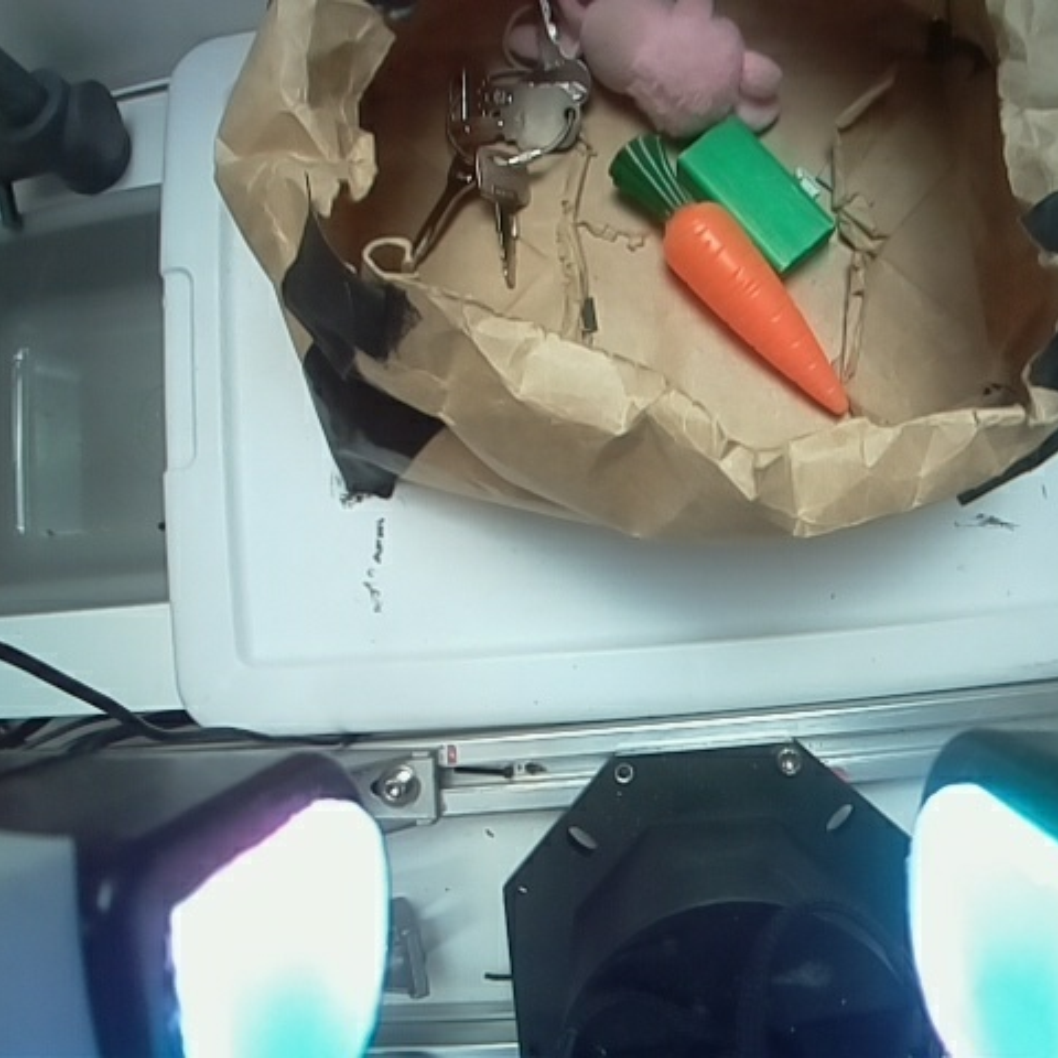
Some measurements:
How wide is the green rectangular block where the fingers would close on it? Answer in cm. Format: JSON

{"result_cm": 2.7}

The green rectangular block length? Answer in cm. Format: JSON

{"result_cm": 6.4}

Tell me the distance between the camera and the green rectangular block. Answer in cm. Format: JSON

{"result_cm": 28.0}

